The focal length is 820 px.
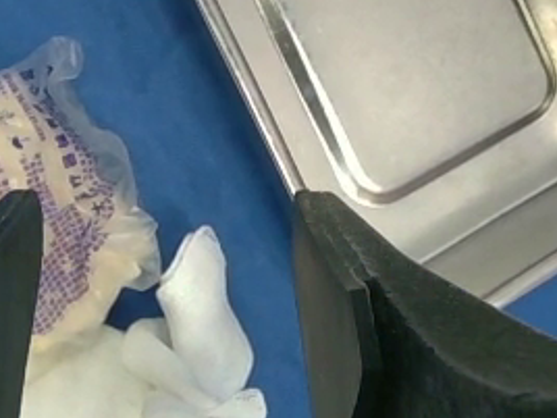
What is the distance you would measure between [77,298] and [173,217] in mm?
52

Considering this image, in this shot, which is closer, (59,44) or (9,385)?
(9,385)

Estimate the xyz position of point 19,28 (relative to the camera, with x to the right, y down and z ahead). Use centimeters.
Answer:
(-8.2, -5.7, 24.8)

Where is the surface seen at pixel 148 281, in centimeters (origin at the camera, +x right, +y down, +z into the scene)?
(-3.8, 2.1, 24.2)

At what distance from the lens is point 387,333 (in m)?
0.088

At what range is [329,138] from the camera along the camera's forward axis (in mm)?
288

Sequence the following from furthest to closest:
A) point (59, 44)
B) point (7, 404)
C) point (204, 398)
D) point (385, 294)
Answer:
point (59, 44) > point (204, 398) > point (7, 404) > point (385, 294)

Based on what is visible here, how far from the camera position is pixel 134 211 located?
23.8 cm

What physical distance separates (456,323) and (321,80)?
0.667 feet

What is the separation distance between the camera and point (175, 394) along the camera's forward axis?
23.1 cm

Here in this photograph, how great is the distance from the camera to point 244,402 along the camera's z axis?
0.723 feet

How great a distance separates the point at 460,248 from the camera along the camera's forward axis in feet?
0.991

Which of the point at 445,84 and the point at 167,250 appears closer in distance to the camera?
the point at 167,250

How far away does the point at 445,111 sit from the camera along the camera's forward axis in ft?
0.988

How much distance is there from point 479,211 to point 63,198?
155 millimetres

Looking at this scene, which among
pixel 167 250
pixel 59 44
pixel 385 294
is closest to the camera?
pixel 385 294

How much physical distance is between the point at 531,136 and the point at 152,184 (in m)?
0.144

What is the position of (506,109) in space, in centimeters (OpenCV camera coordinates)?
(8.4, -3.7, 30.9)

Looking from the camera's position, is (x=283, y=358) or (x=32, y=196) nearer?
(x=32, y=196)

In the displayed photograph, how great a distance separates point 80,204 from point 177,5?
0.078m

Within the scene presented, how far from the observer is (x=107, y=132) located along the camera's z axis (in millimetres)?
248

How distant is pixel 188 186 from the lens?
27.1 centimetres

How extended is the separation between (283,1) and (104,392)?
0.458ft
